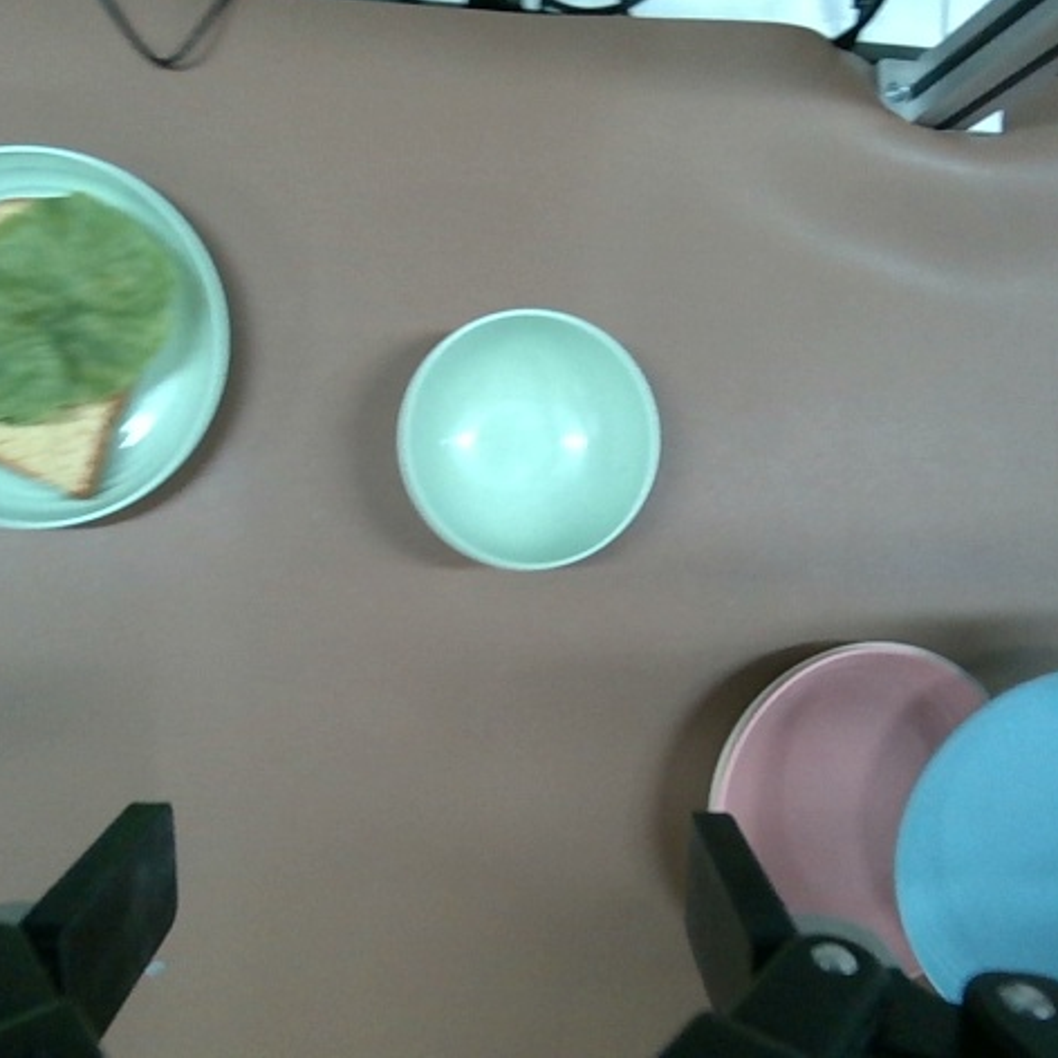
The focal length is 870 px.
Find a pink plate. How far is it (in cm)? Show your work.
Pixel: (826, 756)
Edge pixels: (806, 915), (873, 643)
Size in pixels = sqrt((873 - 806)^2 + (915 - 643)^2) = 280 px
Real size ≈ 16.6 cm
Depth = focal length * real size / size in pixels = 870 * 16.6 / 280 = 51.6 cm
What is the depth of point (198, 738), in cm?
48.4
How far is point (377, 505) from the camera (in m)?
0.49
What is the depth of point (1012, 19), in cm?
43.8
